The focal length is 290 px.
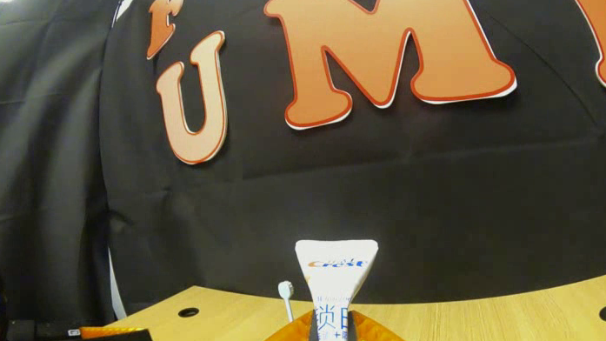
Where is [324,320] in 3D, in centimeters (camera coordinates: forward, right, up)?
(11.3, 0.9, -8.0)

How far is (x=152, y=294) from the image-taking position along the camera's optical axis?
2.372 ft

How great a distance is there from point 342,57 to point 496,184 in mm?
318

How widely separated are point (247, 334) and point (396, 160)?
43.8 cm

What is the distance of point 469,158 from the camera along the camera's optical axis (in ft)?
1.111

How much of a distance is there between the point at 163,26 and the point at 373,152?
0.773 m

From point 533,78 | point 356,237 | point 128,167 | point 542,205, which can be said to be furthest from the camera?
point 128,167

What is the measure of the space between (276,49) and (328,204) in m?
0.333

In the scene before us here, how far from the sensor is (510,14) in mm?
251

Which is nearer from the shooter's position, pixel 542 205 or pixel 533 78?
pixel 533 78

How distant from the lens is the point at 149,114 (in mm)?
727

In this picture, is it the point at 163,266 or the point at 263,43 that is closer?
the point at 263,43

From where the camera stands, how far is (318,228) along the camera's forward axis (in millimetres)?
486

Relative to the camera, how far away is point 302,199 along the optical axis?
0.492 metres

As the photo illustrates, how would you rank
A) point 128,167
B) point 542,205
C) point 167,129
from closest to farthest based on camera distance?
point 542,205 < point 167,129 < point 128,167

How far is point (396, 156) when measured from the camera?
39.4cm

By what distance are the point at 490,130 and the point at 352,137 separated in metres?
0.209

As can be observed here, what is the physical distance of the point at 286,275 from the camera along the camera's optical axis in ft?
1.768

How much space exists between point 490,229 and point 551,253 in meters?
0.127

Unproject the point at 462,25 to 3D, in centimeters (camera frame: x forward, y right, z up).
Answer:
(29.7, 21.8, 24.3)

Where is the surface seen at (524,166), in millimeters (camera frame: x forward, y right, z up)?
(296, 303, 14)

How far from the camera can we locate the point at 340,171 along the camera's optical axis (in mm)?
446

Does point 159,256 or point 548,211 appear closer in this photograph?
point 548,211
